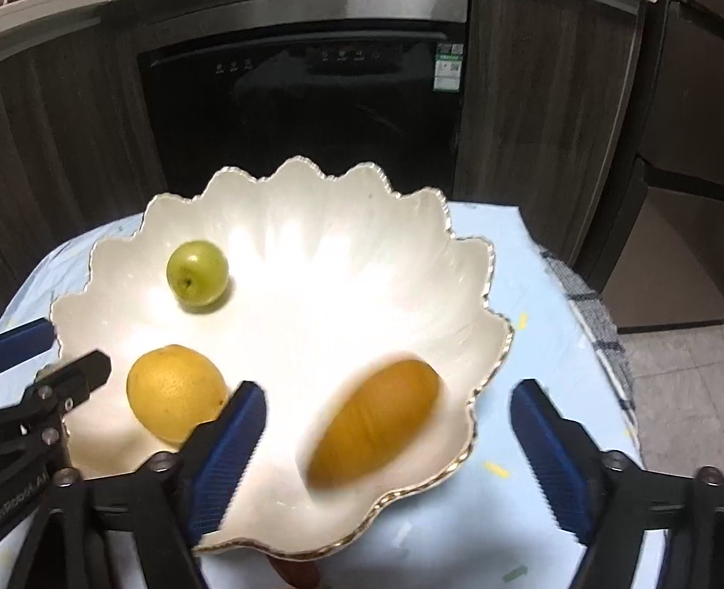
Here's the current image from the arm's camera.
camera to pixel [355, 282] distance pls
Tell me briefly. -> Estimated at 28 cm.
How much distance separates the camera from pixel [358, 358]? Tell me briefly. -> Depth: 24 cm.
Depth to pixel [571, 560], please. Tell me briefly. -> Approximately 14 cm.
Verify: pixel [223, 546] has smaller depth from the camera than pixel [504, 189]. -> Yes
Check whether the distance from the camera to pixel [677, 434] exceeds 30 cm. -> Yes
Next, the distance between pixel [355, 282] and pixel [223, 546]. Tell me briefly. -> Roughly 21 cm in a straight line.
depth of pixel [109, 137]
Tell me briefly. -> Its depth is about 53 cm.
